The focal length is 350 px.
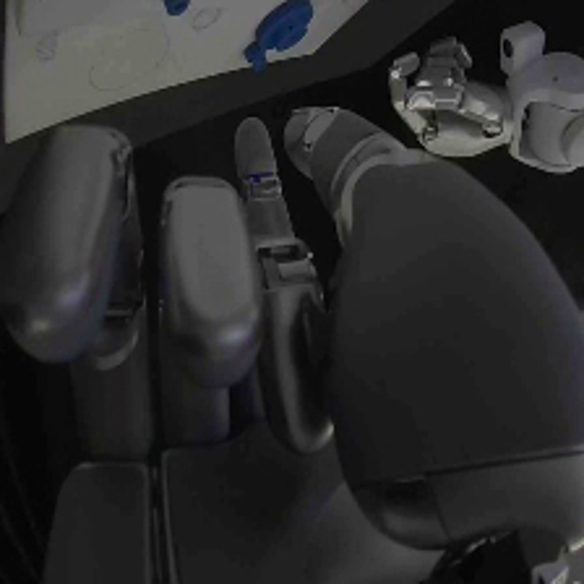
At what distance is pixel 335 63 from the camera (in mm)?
612

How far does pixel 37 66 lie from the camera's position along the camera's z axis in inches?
6.96

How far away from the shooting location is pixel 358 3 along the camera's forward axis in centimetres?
38.3

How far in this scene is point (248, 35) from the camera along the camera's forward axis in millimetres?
319

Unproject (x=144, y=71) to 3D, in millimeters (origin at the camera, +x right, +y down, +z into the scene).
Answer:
(-133, -147, 269)

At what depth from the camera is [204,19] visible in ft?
0.817

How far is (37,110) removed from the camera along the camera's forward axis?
0.711 feet

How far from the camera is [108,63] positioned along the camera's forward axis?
227 millimetres

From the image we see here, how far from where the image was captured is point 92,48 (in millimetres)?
198

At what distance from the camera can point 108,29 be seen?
0.623 ft
